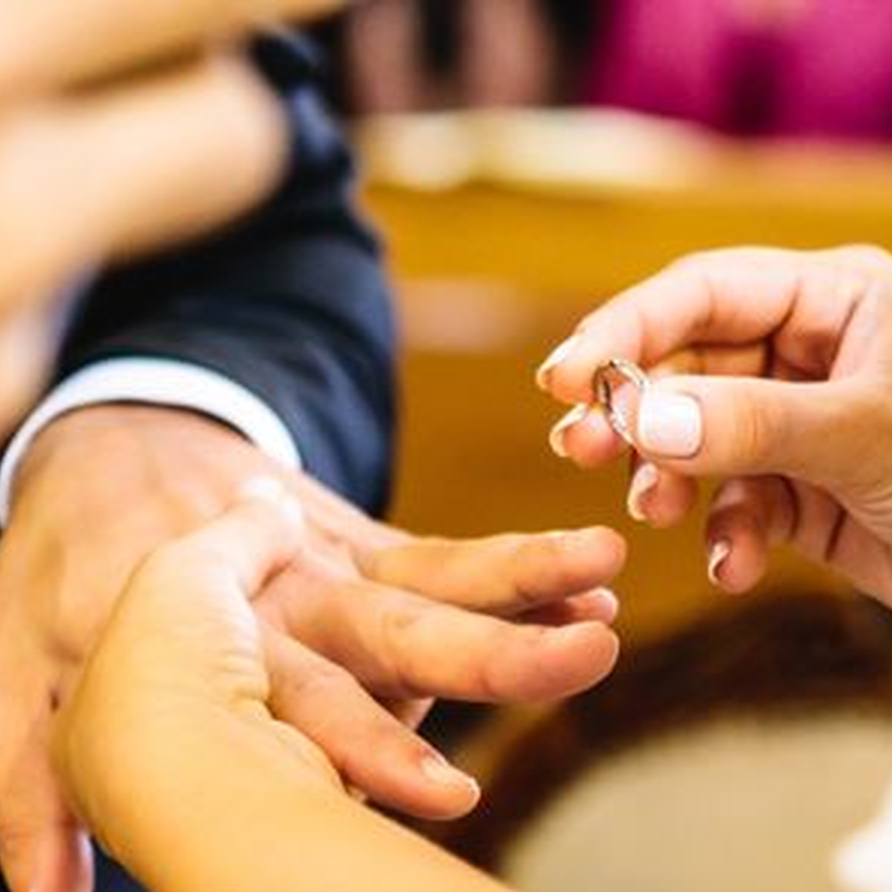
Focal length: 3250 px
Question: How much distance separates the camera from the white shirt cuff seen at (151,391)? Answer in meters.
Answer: 0.930 meters

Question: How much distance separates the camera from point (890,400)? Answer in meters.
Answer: 0.839 meters

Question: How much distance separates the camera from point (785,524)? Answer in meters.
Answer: 0.885 meters

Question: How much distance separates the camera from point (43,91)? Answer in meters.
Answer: 0.596 meters

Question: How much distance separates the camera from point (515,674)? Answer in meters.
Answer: 0.792 meters

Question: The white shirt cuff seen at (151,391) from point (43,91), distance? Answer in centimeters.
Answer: 33.6 centimeters

